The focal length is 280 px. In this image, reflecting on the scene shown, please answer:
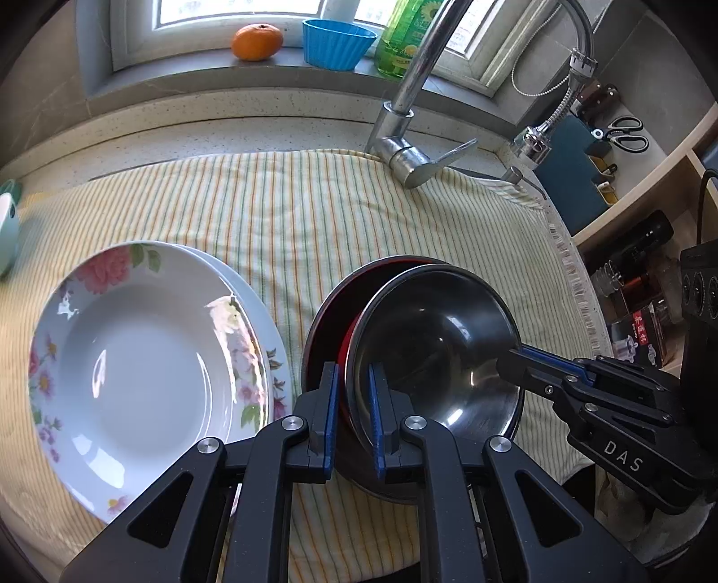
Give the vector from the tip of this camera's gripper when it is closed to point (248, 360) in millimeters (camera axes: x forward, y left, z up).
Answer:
(6, 55, 2)

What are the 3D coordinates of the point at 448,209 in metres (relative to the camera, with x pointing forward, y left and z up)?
(0.299, -0.111, 0.104)

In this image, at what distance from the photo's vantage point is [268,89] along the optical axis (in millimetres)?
298

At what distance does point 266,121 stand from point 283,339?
0.34 meters

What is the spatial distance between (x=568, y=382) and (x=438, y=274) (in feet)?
0.30

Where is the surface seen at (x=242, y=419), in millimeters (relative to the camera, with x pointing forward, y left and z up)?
(128, 59, -65)

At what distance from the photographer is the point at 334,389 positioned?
0.328ft

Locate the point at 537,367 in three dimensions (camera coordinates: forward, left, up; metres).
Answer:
(0.123, -0.100, -0.038)

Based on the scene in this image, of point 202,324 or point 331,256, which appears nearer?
point 202,324

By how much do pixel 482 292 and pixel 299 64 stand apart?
39.3 cm

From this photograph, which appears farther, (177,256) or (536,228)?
(536,228)

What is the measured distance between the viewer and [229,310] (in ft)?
0.47

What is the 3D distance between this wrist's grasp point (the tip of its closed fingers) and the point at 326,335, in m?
0.02

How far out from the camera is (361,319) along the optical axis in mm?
117

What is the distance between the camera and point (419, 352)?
0.528 feet

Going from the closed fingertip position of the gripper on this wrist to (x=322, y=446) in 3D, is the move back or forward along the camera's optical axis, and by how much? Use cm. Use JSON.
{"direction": "back", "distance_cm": 5.9}

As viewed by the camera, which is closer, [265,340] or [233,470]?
[233,470]

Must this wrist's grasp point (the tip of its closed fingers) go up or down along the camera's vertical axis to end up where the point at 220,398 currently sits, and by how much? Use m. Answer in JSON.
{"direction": "down", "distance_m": 0.023}

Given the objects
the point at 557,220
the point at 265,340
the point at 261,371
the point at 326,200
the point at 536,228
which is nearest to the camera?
the point at 261,371

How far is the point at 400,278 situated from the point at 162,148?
37.4 centimetres

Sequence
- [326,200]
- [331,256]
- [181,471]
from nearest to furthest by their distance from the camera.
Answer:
[181,471] → [331,256] → [326,200]

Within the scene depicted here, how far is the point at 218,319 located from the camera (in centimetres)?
14.4

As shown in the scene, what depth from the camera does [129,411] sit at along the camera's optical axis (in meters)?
0.12

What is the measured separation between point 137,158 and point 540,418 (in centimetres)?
59.6

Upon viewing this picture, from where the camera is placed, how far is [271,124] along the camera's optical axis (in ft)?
1.11

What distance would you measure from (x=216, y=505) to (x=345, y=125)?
0.47 metres

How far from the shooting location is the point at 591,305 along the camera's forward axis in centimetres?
34.1
